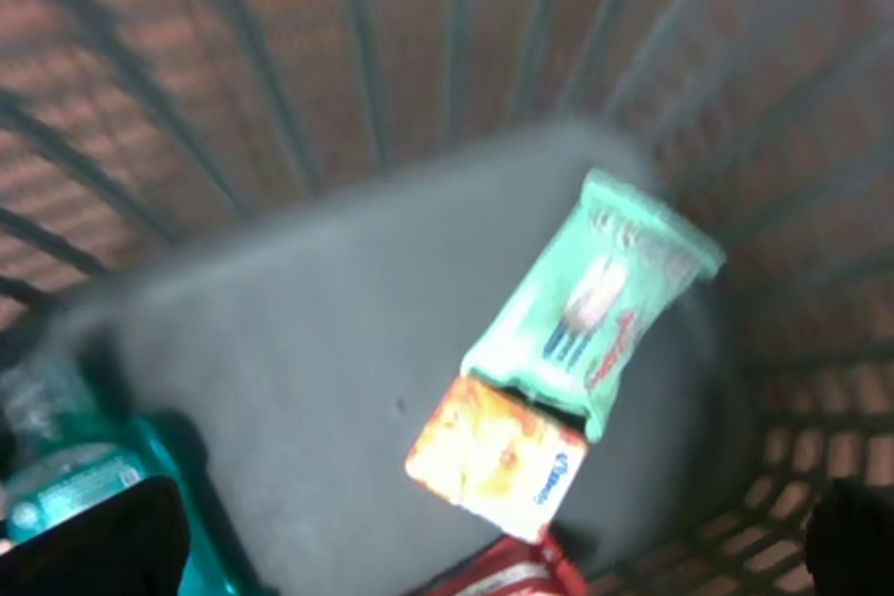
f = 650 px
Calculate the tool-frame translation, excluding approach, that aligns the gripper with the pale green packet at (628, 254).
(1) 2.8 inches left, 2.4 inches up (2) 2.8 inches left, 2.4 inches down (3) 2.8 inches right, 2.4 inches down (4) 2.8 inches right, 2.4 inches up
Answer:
3
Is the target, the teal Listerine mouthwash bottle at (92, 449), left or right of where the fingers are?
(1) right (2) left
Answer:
2
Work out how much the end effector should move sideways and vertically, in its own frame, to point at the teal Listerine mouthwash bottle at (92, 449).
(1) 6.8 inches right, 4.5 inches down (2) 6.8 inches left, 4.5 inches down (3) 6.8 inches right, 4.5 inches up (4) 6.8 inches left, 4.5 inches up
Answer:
2
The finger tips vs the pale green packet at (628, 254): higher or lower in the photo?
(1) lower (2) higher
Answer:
1
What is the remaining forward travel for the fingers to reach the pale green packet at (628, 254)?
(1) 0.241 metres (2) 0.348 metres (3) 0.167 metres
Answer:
1
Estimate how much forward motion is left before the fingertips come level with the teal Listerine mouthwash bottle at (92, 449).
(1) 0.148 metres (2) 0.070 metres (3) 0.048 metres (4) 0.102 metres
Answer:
1
